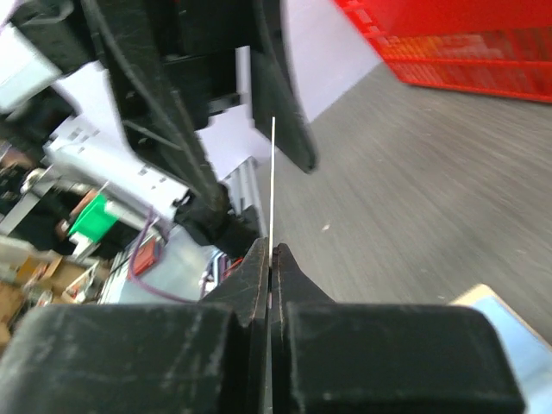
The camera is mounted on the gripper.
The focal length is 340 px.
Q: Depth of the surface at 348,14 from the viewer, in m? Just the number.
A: 0.485
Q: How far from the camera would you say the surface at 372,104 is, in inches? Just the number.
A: 23.4
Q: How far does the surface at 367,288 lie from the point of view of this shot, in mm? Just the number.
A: 371
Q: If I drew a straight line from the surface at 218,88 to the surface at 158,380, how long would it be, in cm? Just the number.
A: 22.1
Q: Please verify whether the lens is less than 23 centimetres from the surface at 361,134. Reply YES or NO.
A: NO
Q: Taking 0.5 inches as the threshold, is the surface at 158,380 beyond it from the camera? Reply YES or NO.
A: YES
